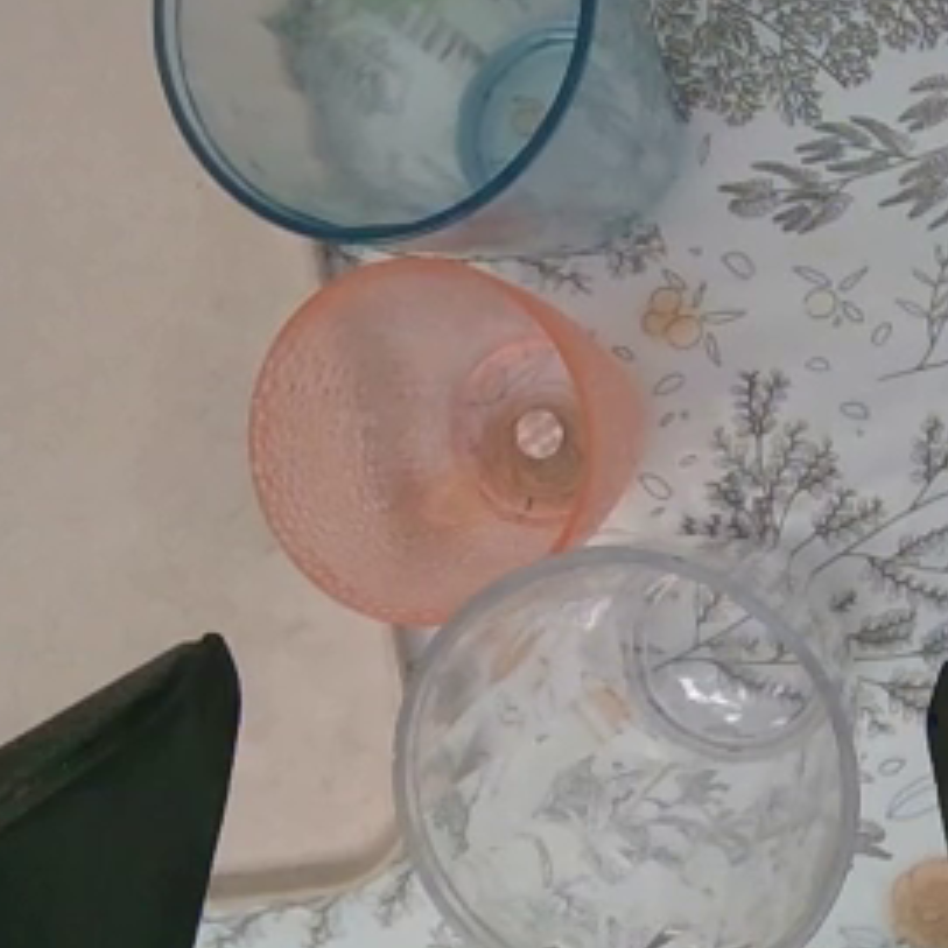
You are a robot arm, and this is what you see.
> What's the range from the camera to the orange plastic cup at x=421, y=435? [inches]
Roughly 14.6in
